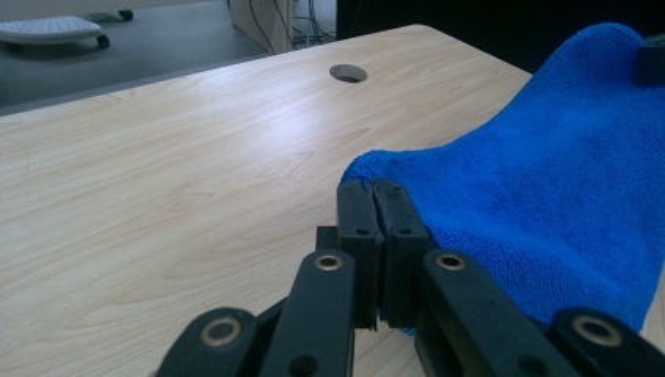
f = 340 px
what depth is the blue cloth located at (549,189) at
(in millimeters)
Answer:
182 mm
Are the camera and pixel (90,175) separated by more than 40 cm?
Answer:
No
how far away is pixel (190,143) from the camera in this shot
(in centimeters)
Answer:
31 cm
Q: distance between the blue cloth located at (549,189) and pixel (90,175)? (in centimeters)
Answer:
32 cm
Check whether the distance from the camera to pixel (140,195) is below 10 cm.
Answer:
No
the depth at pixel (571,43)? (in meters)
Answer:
0.23 m
